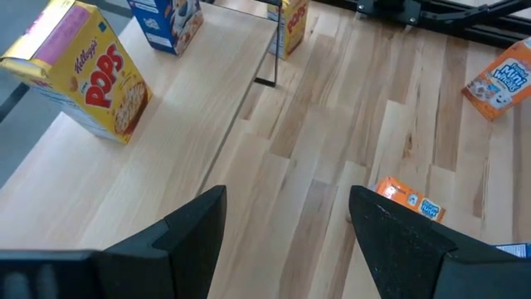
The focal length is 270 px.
The orange box seen at (392, 188): how far in front of the fingers, along the direction the hand points?
0.178 meters
The yellow cereal box seen at (69, 59): how far in front of the fingers, along the direction the hand points?
0.120 meters
Could you work out how far sideways the hand has to go to line up with the orange box seen at (392, 188)?
0.132 meters to the right
what sideways move puts the gripper in line with the yellow cereal box seen at (69, 59)?
0.163 meters to the left
From the end effector's own viewpoint, up or down to point at the yellow cereal box seen at (69, 59)?
Up
